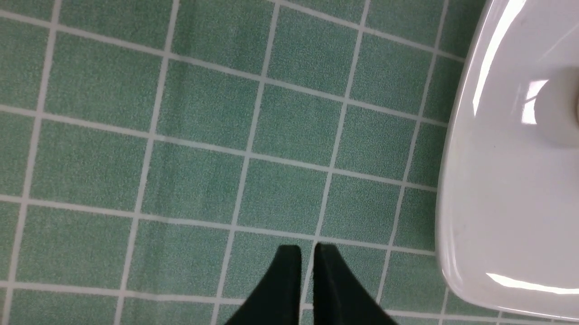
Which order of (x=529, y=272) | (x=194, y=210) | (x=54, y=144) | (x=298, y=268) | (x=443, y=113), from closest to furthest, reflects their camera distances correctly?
(x=298, y=268) < (x=54, y=144) < (x=194, y=210) < (x=443, y=113) < (x=529, y=272)

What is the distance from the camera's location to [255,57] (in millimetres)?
198

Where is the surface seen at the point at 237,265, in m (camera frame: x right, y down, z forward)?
(-0.028, 0.050, 0.208)

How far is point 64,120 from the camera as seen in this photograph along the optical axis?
0.577ft

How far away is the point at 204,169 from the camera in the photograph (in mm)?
197

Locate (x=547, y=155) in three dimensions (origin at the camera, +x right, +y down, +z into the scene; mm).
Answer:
(161, -8, 260)

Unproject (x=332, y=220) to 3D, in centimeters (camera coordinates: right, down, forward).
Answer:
(2.2, 2.8, 22.1)

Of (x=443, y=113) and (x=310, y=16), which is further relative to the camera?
(x=443, y=113)

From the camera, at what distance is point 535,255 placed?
0.264 m

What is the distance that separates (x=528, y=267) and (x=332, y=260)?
217 mm

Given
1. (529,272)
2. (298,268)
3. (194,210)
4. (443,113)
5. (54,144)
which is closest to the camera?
(298,268)

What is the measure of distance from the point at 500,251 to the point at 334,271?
198 mm

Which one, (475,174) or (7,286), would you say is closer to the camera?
(7,286)

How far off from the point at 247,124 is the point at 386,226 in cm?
9.9

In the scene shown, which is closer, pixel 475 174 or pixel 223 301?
pixel 223 301

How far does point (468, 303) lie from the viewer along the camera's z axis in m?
0.258

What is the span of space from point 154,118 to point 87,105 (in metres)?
0.028

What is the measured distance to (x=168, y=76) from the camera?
187 mm

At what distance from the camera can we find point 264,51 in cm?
19.9

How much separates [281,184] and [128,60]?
0.301 feet

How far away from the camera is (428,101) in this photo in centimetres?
23.2

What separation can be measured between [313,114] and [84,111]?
0.348 feet

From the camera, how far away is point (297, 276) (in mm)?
96
